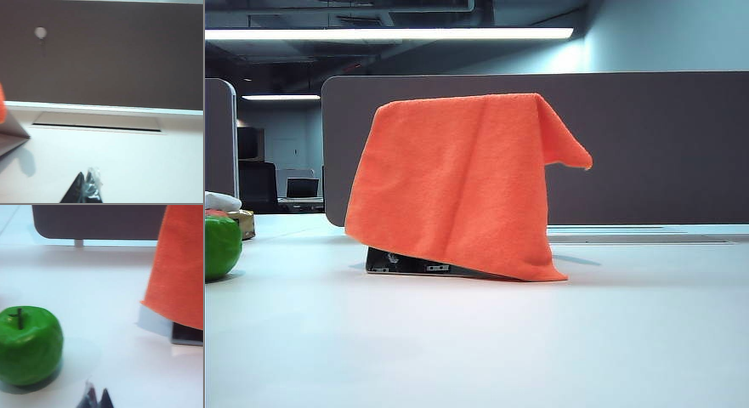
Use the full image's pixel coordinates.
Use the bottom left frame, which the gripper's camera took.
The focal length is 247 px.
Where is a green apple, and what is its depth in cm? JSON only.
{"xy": [22, 344], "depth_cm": 22.4}
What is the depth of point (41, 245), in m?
0.62
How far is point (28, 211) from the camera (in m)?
0.86
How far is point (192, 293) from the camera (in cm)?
31.4
